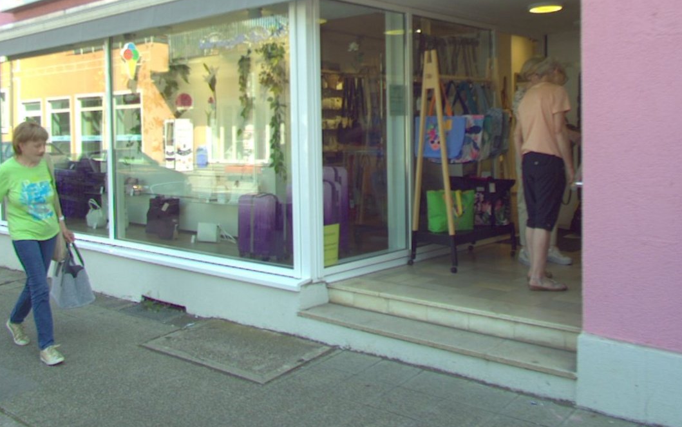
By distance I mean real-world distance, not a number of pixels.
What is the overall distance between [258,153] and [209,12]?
1696mm

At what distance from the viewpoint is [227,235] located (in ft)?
21.8

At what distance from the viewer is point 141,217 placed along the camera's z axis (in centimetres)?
736

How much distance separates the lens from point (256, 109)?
20.1ft

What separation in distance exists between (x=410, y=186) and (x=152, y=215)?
2.92m

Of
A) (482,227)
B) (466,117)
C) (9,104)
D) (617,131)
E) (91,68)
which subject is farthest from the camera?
(91,68)

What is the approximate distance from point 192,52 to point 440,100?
10.3ft

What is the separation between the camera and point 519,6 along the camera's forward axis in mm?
5706

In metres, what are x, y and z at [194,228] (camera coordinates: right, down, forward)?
(-1.58, 0.16, 6.88)

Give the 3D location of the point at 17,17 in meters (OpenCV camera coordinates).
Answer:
(-3.74, -2.18, 7.02)

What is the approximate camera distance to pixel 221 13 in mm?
5082

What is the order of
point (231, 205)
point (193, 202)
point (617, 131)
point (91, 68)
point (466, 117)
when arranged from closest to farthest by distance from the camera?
point (617, 131) → point (466, 117) → point (231, 205) → point (193, 202) → point (91, 68)

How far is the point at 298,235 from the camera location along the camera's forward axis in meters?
6.33

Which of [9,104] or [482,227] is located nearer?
[482,227]

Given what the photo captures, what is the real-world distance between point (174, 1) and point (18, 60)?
11.8 feet

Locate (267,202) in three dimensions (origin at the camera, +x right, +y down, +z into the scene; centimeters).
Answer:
(-67, -10, 580)

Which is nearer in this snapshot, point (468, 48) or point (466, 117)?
point (466, 117)

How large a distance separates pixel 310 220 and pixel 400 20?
2.56 meters

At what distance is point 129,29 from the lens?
5568 mm

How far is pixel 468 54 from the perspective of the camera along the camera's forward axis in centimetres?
802

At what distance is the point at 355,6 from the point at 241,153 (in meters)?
1.83

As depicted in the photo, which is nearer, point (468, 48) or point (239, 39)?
point (239, 39)

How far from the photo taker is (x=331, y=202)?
484 cm
